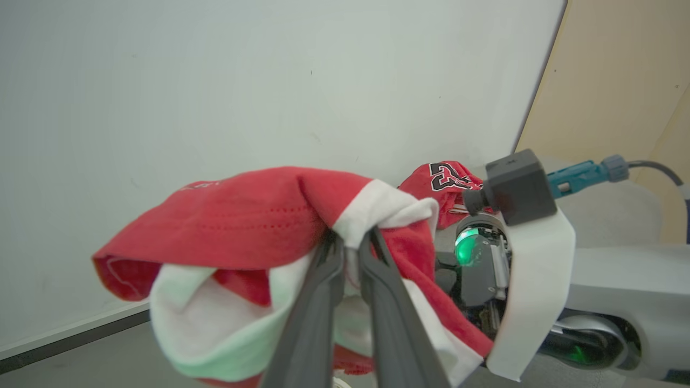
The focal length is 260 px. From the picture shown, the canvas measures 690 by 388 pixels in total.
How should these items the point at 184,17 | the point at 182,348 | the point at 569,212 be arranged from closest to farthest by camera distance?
the point at 182,348 → the point at 184,17 → the point at 569,212

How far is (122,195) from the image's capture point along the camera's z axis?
1.705 feet

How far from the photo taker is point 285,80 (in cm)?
62.6

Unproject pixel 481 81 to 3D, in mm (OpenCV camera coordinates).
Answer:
(584, -537, 1108)

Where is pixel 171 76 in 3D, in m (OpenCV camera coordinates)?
(-0.333, -0.250, 0.491)

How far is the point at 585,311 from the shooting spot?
0.450 ft

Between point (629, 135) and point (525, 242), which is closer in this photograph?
point (525, 242)

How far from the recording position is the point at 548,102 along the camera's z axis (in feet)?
4.307

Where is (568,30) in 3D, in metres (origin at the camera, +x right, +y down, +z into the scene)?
(1.044, -0.822, 1.164)

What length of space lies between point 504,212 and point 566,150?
158.8 cm

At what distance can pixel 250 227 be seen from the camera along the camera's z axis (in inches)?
3.49

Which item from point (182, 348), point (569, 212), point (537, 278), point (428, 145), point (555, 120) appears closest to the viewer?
point (182, 348)

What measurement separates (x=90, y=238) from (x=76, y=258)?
5.0 cm

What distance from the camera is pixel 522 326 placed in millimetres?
130

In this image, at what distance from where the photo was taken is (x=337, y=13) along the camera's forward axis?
0.633 meters

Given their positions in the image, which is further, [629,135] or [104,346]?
[629,135]

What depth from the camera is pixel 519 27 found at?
3.601ft

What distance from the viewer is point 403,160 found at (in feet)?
3.323

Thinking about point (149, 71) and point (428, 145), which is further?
point (428, 145)

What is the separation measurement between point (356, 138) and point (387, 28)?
0.318m

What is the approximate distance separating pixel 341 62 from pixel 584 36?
1.237m

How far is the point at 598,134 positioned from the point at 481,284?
1.563 metres

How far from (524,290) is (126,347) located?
2.694ft
